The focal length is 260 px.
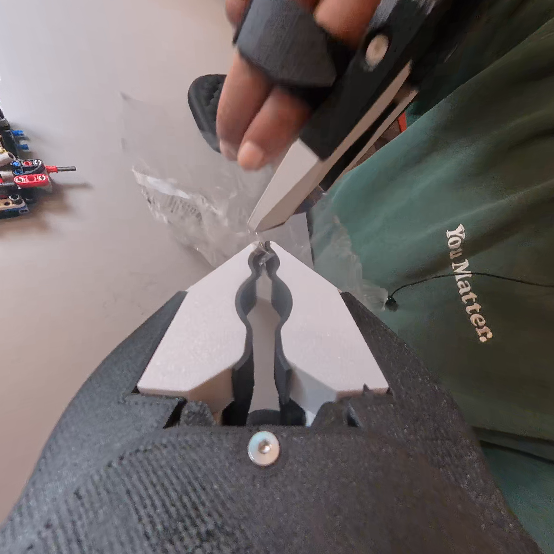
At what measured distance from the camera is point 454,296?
0.948ft

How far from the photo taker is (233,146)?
130mm

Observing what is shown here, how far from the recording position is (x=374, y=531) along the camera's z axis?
43 mm

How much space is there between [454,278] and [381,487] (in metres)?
0.296

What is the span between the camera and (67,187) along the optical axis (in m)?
0.262

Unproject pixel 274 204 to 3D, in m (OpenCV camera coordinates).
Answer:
(-0.002, -0.037, 0.130)

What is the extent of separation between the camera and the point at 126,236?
0.926 feet

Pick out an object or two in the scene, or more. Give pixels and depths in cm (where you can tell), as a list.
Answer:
- soft green sweatshirt [461,226]: 27.6 cm
- table [36,294]: 23.3 cm
- plastic bag [189,192]

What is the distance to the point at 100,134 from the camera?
0.949 feet

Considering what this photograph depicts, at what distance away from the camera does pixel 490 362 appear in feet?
0.888

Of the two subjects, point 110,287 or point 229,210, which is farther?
point 110,287

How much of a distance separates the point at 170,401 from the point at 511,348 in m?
0.316

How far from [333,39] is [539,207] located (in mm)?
260

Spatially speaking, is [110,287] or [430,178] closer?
[110,287]

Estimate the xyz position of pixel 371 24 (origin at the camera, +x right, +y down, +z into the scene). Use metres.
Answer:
(0.027, -0.074, 0.075)

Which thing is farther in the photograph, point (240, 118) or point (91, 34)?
point (91, 34)

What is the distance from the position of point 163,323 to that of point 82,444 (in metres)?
0.035

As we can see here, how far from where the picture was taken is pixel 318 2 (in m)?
0.088
